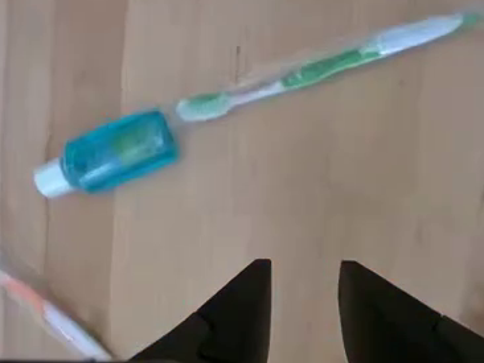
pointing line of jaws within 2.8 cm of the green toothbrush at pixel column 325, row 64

No

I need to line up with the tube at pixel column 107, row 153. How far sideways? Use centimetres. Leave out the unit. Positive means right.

-11

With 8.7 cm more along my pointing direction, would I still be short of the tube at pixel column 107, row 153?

Yes

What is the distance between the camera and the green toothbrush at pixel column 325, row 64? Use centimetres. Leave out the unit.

26

